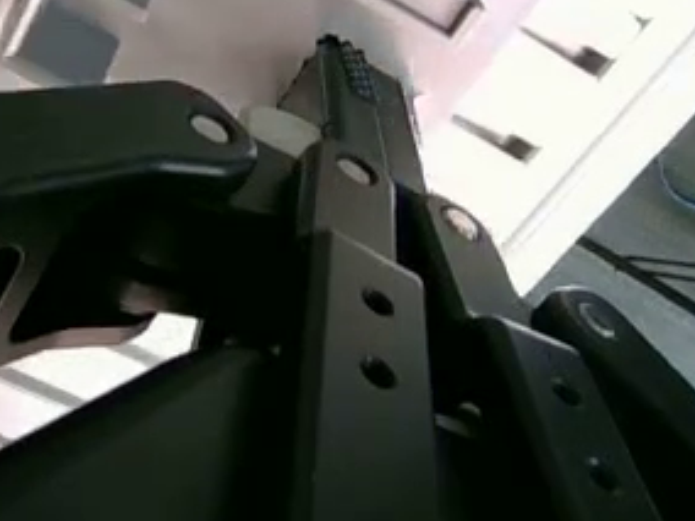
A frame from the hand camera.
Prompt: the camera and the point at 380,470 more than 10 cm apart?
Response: no

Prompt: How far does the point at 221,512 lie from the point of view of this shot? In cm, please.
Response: Roughly 7.5 cm from the viewpoint.

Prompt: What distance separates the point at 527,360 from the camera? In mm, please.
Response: I'd say 101 mm.

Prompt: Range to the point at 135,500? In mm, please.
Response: The point at 135,500 sits about 72 mm away.

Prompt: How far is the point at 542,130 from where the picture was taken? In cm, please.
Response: Approximately 34.3 cm.

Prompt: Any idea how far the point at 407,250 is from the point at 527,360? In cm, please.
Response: About 3.1 cm apart.

